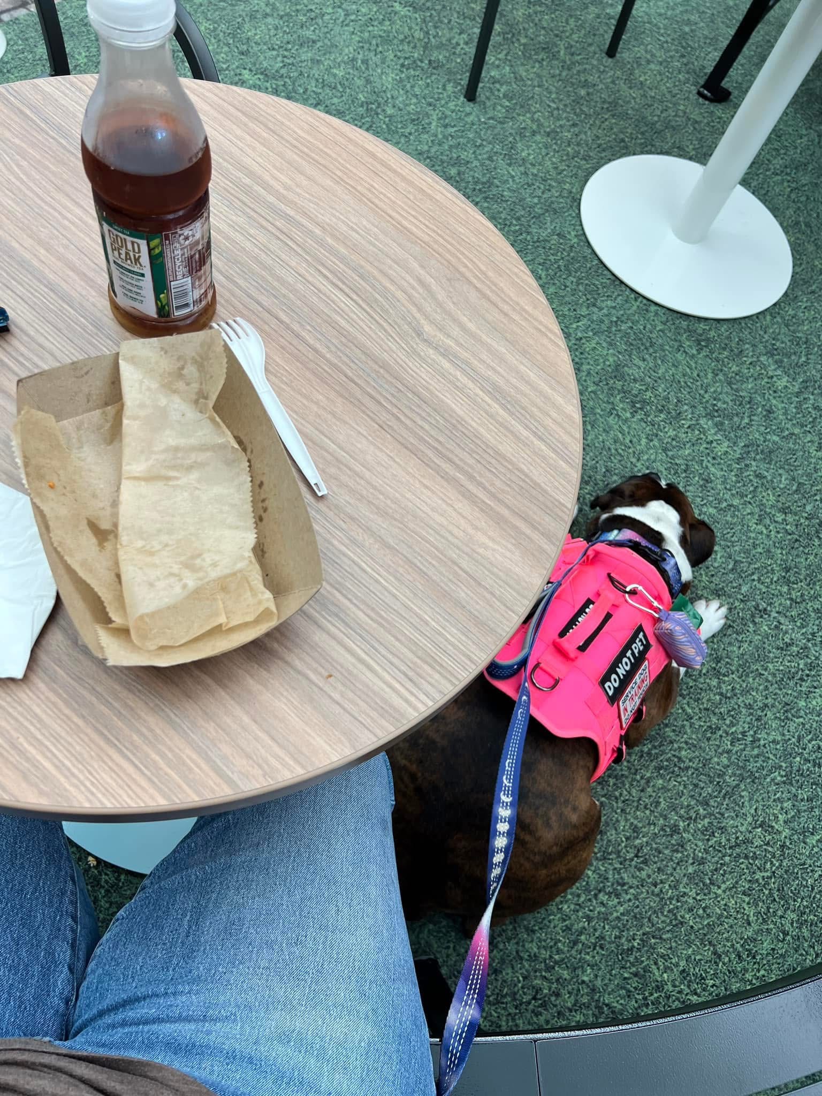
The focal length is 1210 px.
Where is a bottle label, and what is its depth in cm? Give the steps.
Position in the image: (159, 266)
Edges: (105, 259), (211, 273)
Size in pixels = √((211 - 105)² + (273 - 259)²) = 107 px
Physical size ≈ 7.6 cm
Depth = focal length × physical size / size in pixels = 1210 × 7.6 / 107 = 85.9 cm
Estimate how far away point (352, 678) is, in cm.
84.9
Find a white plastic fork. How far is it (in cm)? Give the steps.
Position in the image: (266, 394)
Edges: (231, 321), (321, 494)
Size in pixels = √((321 - 231)² + (494 - 321)²) = 195 px
Physical size ≈ 15.1 cm
Depth = focal length × physical size / size in pixels = 1210 × 15.1 / 195 = 93.7 cm
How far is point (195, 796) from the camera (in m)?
0.797
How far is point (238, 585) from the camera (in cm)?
80.9
